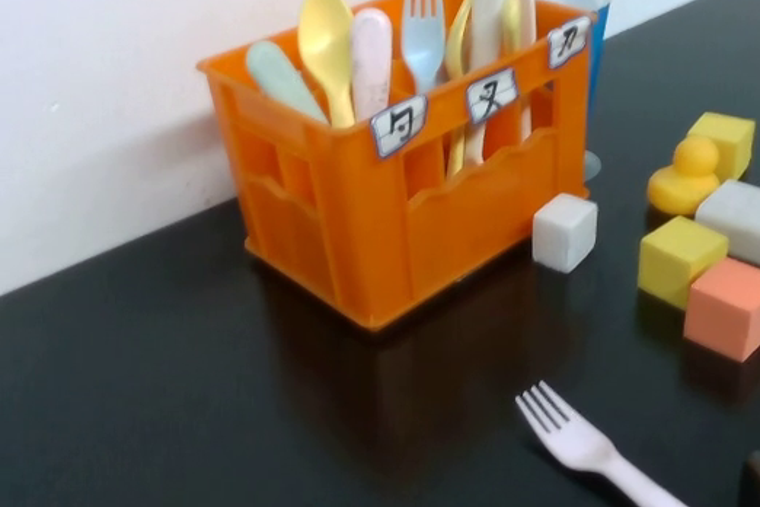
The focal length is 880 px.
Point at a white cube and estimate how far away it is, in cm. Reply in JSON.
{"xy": [564, 223], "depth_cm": 53.3}
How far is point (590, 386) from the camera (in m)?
0.464
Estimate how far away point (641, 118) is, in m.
0.715
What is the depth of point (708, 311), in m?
0.466
